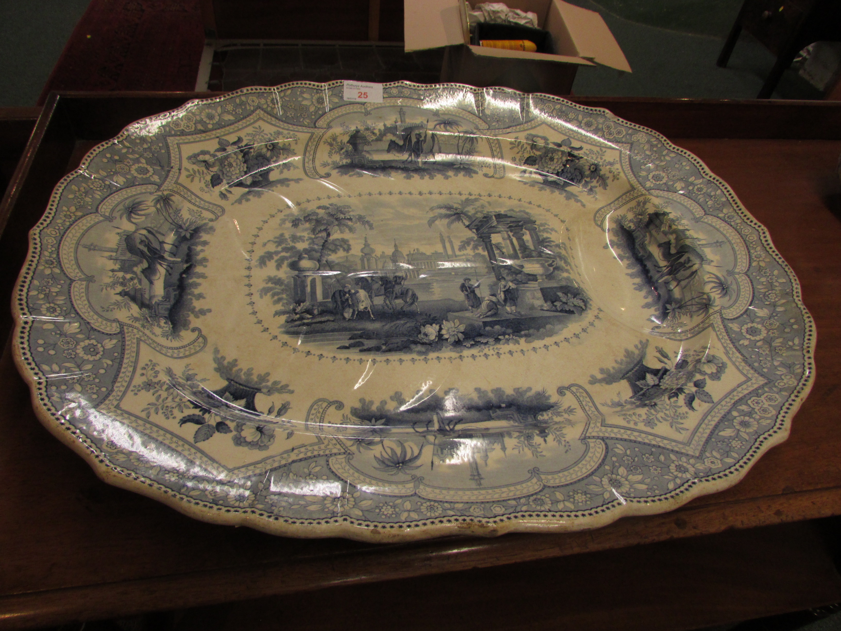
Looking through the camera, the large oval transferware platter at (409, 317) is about 43.0 centimetres away.
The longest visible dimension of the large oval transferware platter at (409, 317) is 52.0 centimetres.
